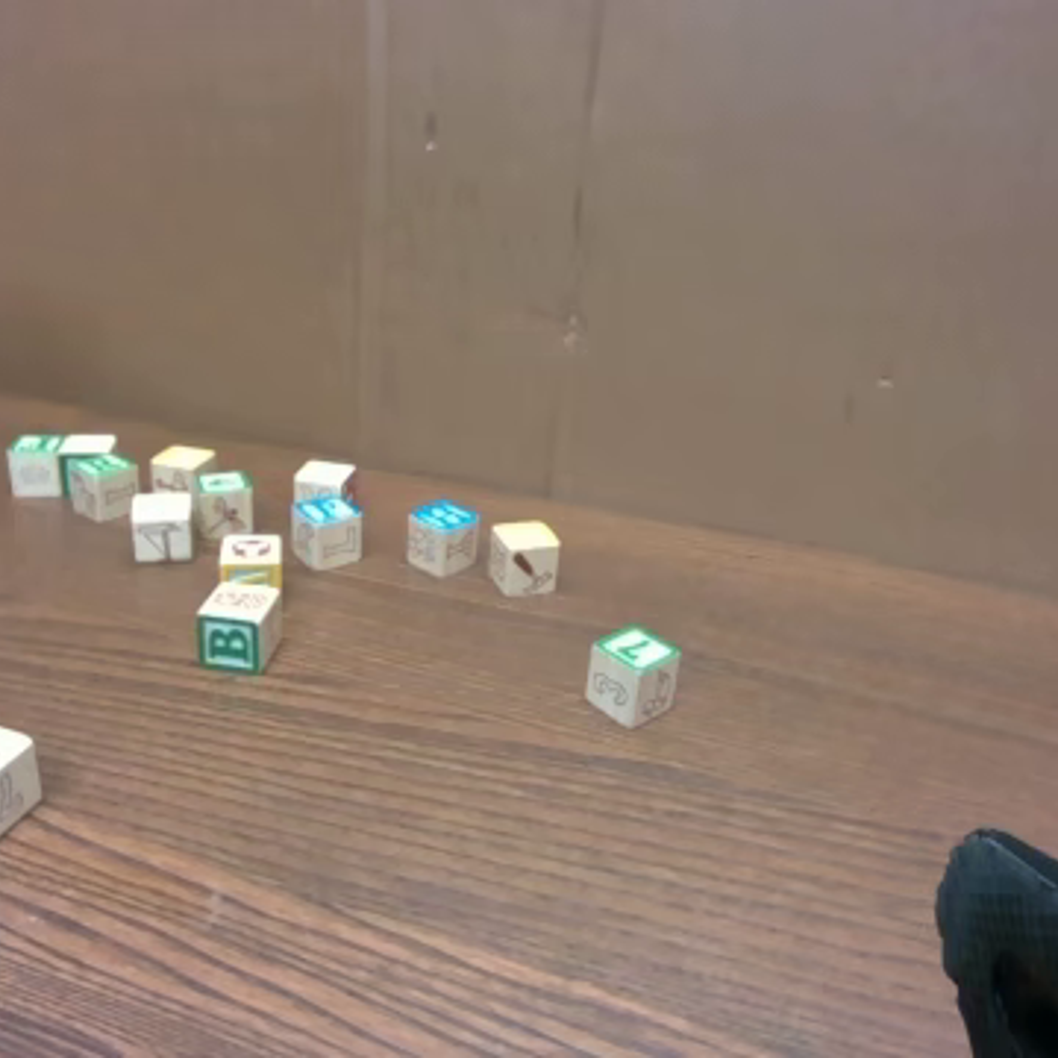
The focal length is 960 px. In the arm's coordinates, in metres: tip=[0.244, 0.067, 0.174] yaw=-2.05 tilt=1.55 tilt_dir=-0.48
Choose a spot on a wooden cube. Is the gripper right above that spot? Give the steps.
Wooden cube: pixel (524, 542)
Where the gripper would land: below the image
Offset right in the image ≈ 0.029 m
Offset up in the image ≈ 0.395 m
Image right, in the arm's axes = (cos(yaw), sin(yaw)) = (cos(-2.05), sin(-2.05)) = (-0.461, -0.887)
Image up, in the arm's axes = (-sin(yaw), cos(yaw)) = (0.887, -0.461)
Move = offset right * image right + offset up * image up = 0.029 * (-0.461, -0.887) + 0.395 * (0.887, -0.461) = (0.337, -0.208) m
Goal = tip + move = (0.244, 0.067) + (0.337, -0.208) = (0.581, -0.141) m
Length of the move = sqrt(0.337^2 + (-0.208)^2) = 0.396 m
Lined up (within 0.02 m)? 0.396 >= 0.02, so no
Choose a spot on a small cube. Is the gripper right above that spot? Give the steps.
Small cube: pixel (633, 659)
Where the gripper would land: below the image
Offset right in the image ≈ 0.075 m
Offset up in the image ≈ 0.283 m
Image right, in the arm's axes = (cos(yaw), sin(yaw)) = (cos(-2.05), sin(-2.05)) = (-0.461, -0.887)
Image up, in the arm's axes = (-sin(yaw), cos(yaw)) = (0.887, -0.461)
Move = offset right * image right + offset up * image up = 0.075 * (-0.461, -0.887) + 0.283 * (0.887, -0.461) = (0.216, -0.197) m
Goal = tip + move = (0.244, 0.067) + (0.216, -0.197) = (0.460, -0.130) m
Length of the move = sqrt(0.216^2 + (-0.197)^2) = 0.292 m
Lined up (within 0.02 m)? 0.292 >= 0.02, so no
